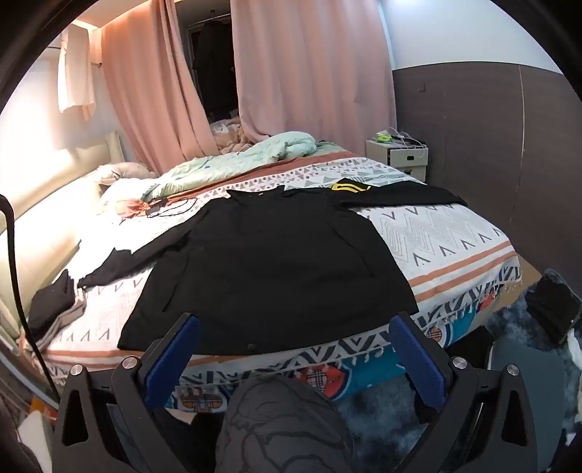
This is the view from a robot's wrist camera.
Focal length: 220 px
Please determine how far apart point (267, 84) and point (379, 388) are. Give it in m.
2.00

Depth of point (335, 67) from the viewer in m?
1.40

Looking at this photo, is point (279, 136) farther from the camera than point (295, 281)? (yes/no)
Yes.

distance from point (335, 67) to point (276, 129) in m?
0.77

